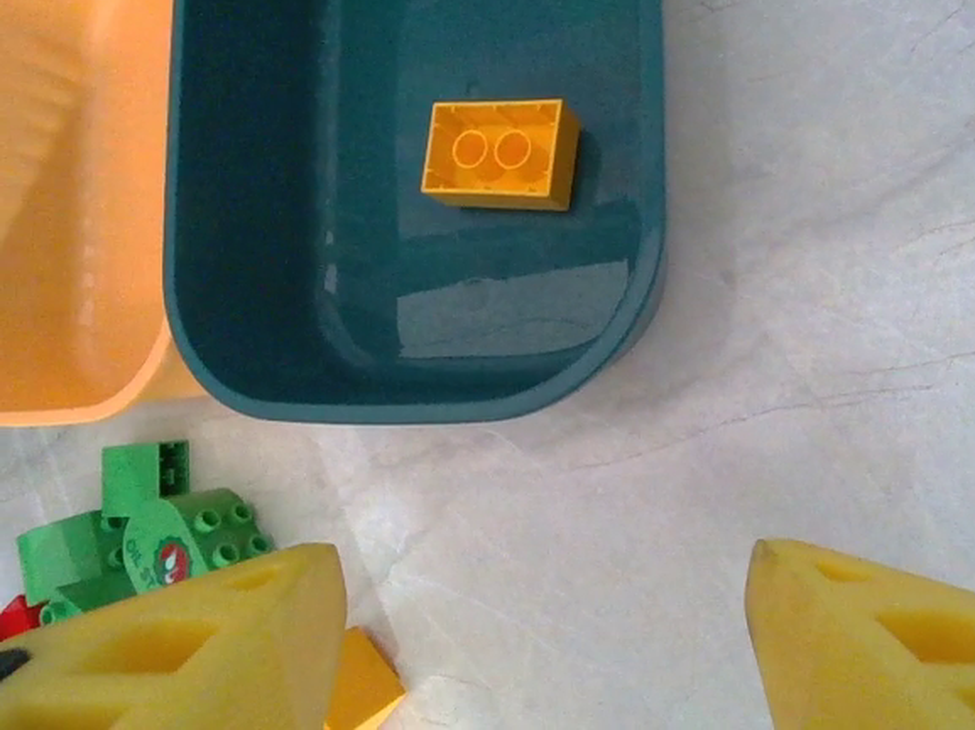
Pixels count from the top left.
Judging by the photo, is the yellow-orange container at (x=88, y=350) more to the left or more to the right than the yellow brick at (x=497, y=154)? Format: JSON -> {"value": "left"}
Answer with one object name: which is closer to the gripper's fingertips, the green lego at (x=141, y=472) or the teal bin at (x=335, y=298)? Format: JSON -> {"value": "teal bin"}
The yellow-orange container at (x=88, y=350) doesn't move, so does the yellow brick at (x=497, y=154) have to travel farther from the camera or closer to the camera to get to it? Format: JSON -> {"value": "farther"}
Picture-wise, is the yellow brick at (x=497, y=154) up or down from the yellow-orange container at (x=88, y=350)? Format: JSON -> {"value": "up"}
